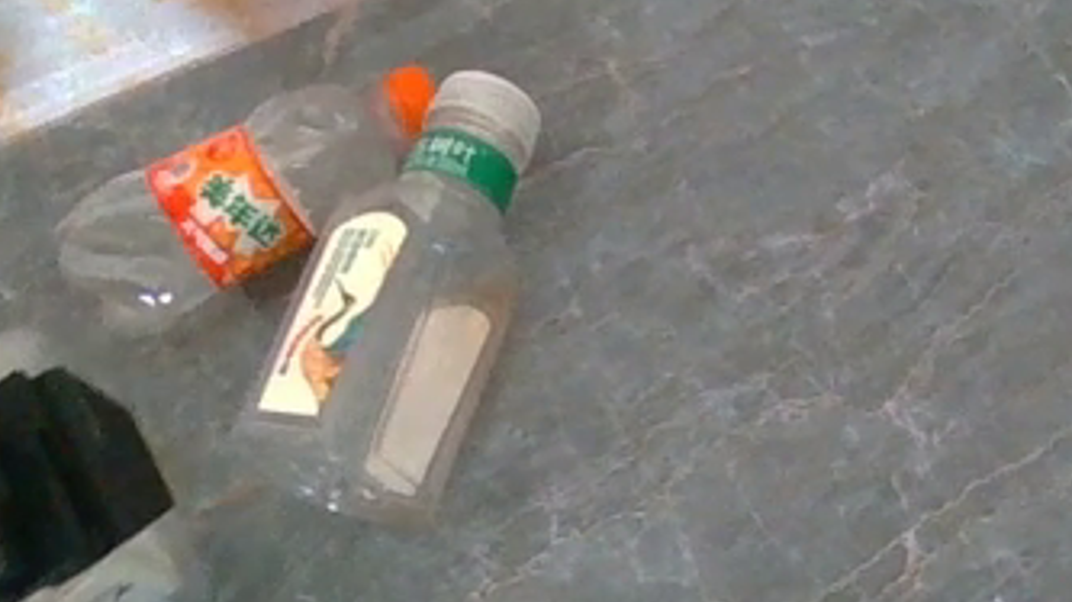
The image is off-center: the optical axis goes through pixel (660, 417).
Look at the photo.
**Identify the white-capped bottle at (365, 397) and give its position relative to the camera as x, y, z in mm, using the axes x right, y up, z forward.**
(-94, 6, 402)

